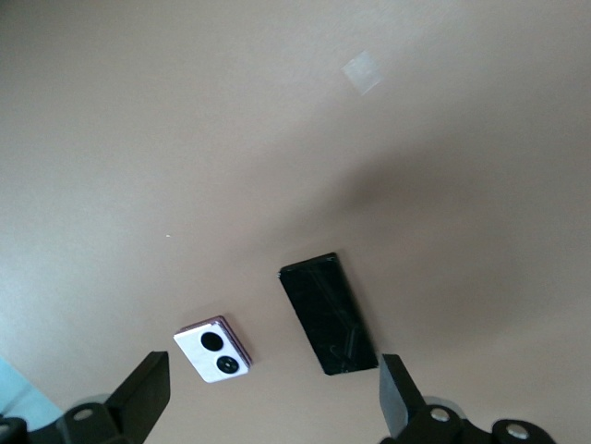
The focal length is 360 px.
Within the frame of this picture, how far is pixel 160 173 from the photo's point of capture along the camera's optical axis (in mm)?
393

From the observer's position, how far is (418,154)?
1.106ft

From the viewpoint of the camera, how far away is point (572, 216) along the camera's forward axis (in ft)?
1.095

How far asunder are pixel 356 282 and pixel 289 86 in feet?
0.718

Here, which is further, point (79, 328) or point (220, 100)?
point (79, 328)

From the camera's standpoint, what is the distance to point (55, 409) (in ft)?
1.953

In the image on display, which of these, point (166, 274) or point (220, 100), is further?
point (166, 274)

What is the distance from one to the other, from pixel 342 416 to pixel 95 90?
0.498m

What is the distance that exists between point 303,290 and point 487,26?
30.2 cm

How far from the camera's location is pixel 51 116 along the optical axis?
38.8 centimetres

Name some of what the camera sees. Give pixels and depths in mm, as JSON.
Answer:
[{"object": "square lavender phone", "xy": [213, 351], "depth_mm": 462}, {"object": "longer black slab phone", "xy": [328, 314], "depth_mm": 412}]

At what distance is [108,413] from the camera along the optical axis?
111mm

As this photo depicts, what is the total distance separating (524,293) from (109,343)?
539mm

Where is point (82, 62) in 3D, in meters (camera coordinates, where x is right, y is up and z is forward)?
(-0.218, 0.165, 0.359)

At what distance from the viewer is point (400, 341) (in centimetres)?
42.3

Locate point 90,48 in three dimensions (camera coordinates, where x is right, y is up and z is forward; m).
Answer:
(-0.206, 0.176, 0.352)

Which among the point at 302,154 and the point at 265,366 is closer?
the point at 302,154

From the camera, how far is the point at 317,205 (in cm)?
37.6
